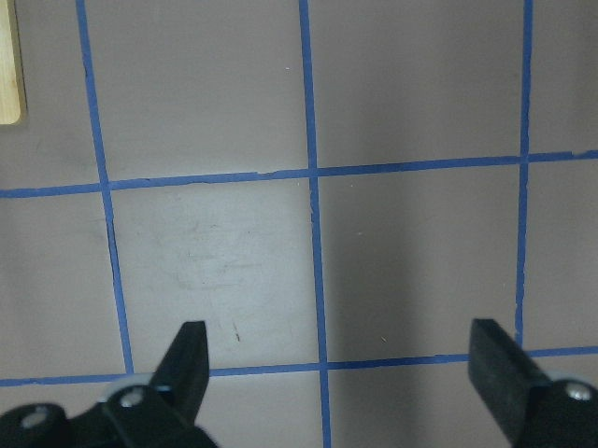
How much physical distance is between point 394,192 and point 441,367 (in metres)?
0.218

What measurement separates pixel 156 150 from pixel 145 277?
148 millimetres

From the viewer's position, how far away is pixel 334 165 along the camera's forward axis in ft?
1.609

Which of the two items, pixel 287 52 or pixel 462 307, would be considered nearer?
pixel 287 52

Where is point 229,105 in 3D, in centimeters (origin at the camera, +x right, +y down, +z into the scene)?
(-8.2, -13.2, 48.2)

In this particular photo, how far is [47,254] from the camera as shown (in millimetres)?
501

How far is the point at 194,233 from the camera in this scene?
499 mm

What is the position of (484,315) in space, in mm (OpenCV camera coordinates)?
(215, 110, 511)

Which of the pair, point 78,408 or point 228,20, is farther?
point 78,408

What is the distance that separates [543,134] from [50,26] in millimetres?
562

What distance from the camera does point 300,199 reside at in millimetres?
496

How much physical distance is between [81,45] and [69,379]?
0.389m

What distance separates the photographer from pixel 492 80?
1.581 ft

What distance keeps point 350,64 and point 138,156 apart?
25.9 cm

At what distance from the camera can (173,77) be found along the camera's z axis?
47.8 centimetres

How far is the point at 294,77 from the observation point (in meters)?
0.479

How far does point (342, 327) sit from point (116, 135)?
340 mm

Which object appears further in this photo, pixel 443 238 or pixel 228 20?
pixel 443 238

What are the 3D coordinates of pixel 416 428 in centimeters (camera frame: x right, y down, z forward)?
(13.8, 25.1, 52.6)

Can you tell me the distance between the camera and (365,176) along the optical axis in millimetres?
494

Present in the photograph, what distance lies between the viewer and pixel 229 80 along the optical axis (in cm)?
47.9
